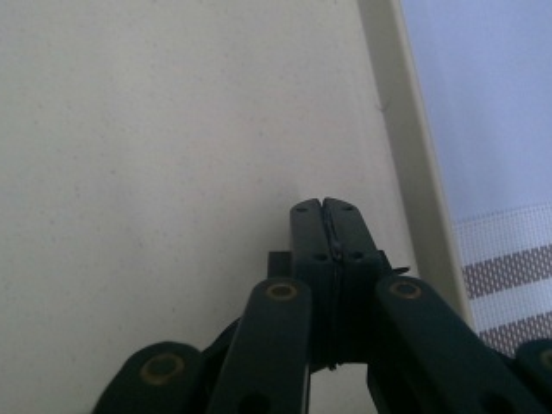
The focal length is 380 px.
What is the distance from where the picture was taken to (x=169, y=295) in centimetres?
11.3

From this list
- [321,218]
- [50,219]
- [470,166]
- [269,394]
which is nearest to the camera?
[269,394]

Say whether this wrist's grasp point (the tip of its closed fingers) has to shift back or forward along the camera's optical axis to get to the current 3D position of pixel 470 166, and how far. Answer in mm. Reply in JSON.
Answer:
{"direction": "forward", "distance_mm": 20}

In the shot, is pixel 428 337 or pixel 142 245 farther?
pixel 142 245

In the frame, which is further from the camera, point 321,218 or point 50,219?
point 50,219

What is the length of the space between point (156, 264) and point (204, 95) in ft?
0.179

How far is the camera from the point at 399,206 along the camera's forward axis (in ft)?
0.408

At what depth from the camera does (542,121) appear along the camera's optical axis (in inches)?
5.41

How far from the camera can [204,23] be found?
0.399 feet

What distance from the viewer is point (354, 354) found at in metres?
0.076

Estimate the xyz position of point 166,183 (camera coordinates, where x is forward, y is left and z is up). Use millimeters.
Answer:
(116, 33, 7)

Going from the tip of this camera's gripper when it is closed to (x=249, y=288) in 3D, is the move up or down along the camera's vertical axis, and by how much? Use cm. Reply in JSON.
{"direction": "down", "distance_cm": 1.9}

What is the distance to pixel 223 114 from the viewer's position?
0.120m

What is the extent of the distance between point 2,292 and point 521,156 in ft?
0.575

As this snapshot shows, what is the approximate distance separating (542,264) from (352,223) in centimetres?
9.2

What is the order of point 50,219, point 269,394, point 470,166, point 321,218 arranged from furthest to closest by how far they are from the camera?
point 470,166
point 50,219
point 321,218
point 269,394

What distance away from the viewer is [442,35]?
0.445 ft

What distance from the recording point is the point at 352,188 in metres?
0.123

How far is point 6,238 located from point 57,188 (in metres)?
0.019

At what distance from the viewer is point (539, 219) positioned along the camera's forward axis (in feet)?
0.435

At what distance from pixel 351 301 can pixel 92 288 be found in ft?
0.254

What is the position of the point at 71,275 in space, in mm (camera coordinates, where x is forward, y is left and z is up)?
(110, 59, -20)

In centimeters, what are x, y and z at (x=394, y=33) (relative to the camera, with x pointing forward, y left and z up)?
(11.8, -3.8, 5.5)

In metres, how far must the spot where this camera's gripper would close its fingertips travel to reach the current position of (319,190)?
0.015

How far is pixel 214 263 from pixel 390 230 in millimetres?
58

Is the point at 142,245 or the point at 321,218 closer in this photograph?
the point at 321,218

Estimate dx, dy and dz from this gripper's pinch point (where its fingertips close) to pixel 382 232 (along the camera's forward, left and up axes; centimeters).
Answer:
(1.1, -2.2, -0.2)
